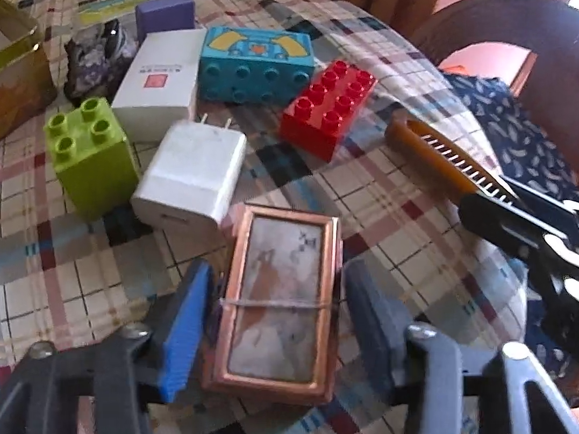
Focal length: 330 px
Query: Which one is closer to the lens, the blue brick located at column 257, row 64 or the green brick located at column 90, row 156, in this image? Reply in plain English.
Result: The green brick is closer.
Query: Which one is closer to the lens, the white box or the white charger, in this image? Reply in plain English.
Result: The white charger is closer.
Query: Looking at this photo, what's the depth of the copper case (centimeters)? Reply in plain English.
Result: Looks like 10.6 centimetres.
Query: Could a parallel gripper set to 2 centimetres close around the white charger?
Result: no
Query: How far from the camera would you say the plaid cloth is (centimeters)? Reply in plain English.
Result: Its depth is about 11.5 centimetres.
